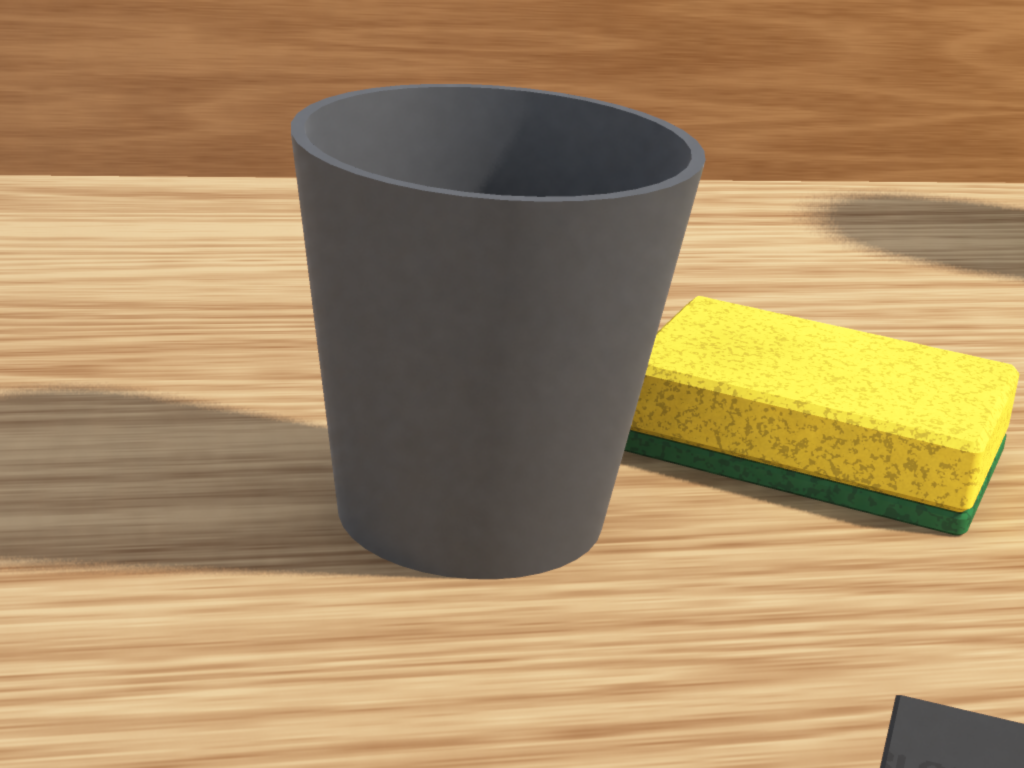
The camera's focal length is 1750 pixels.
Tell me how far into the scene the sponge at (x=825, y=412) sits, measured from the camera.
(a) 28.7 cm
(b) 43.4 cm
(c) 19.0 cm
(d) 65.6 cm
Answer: b
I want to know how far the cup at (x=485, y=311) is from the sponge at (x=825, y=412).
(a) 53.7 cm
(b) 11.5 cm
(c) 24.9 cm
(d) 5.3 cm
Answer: b
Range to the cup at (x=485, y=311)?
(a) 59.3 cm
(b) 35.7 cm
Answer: b
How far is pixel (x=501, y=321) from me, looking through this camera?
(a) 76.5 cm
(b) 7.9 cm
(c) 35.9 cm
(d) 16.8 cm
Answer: c
